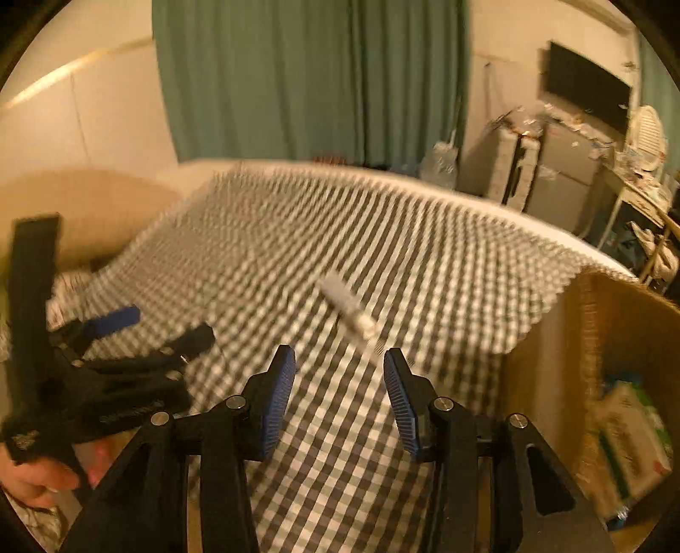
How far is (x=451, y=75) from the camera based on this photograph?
131.1 cm

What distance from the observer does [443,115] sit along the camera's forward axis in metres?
1.582

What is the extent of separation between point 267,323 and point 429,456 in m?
0.290

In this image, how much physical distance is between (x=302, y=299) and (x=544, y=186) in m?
1.663

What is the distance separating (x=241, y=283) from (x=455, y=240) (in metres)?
0.351

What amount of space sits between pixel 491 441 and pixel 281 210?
51.1 centimetres

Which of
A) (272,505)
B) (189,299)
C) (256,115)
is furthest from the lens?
(256,115)

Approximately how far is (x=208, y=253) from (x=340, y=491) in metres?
0.428

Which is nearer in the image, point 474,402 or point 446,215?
point 474,402

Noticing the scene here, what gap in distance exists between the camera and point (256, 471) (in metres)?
0.202

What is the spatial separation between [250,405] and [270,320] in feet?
0.851

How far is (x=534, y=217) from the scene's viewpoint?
4.393 feet

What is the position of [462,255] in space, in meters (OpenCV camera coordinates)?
(0.192, -0.047, 0.380)

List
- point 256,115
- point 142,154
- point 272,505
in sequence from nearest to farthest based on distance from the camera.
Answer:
point 272,505
point 142,154
point 256,115

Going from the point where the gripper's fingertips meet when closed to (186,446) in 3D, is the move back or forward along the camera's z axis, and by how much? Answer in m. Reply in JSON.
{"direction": "back", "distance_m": 0.066}

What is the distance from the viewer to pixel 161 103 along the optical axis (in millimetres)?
596

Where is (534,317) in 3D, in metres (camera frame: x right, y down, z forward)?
(0.277, 0.045, 0.295)

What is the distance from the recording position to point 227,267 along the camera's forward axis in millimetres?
409

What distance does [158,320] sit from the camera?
337 mm

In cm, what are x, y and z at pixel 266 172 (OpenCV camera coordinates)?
(-19.5, -30.2, 63.4)

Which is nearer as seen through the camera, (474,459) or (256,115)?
(474,459)

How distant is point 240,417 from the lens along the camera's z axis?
7.5cm

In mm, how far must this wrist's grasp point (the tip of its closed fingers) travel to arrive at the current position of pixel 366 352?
170

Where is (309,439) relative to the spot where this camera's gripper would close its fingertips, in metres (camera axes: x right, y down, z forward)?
(-0.031, 0.117, 0.100)

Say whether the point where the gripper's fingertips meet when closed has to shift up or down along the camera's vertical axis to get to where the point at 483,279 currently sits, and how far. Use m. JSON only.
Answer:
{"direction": "up", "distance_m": 0.046}

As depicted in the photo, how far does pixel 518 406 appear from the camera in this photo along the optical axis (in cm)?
17.8

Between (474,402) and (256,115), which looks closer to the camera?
(474,402)
